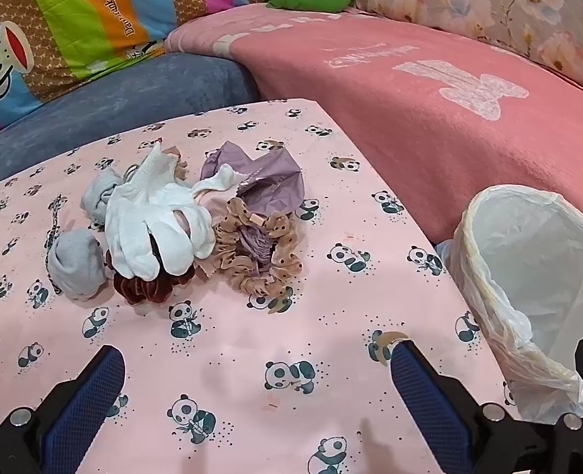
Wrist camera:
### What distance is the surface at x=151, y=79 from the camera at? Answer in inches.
It's about 28.6 in away.

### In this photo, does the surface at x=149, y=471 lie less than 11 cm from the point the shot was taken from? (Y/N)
N

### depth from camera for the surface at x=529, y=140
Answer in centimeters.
Estimated at 35.8 cm.

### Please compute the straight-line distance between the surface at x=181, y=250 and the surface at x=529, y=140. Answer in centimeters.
That's roughly 46.5 cm.

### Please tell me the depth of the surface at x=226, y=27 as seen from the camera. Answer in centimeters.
I'd estimate 82.9 cm.

